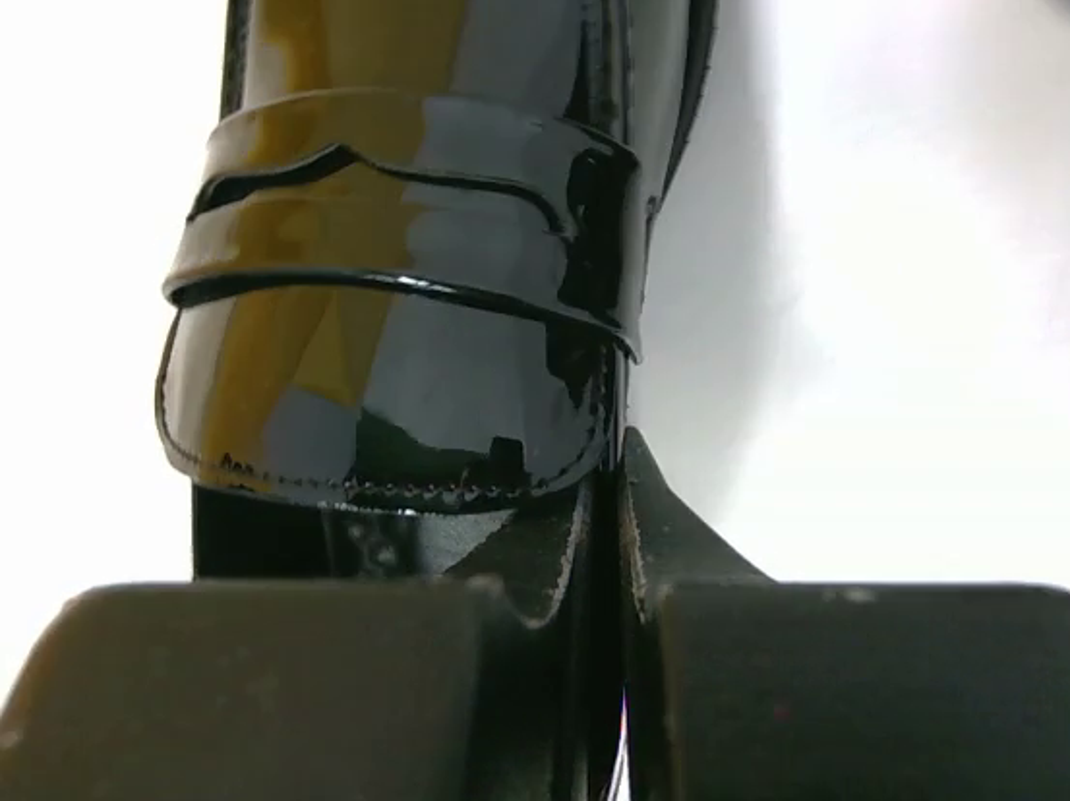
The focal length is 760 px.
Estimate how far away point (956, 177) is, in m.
0.17
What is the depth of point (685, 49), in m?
0.16
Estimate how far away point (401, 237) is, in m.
0.10
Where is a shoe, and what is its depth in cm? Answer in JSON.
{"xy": [467, 64], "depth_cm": 11.0}
